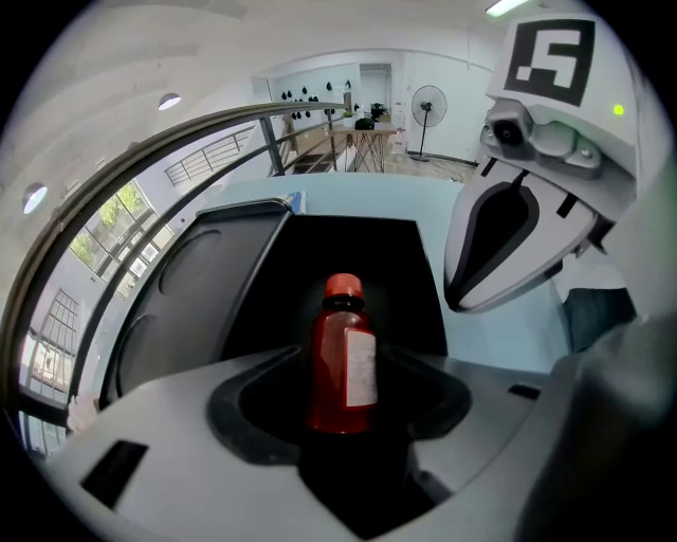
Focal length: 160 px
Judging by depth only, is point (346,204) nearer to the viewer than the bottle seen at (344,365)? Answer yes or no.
No.
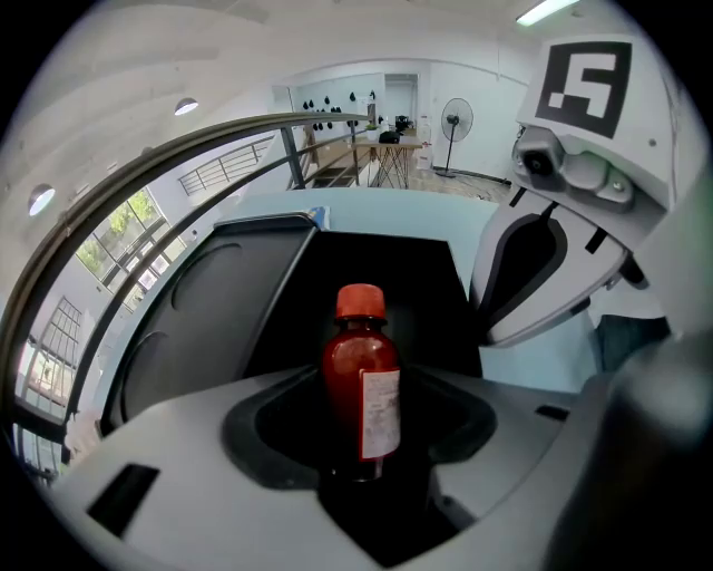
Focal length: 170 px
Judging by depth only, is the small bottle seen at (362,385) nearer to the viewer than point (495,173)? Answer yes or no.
Yes.
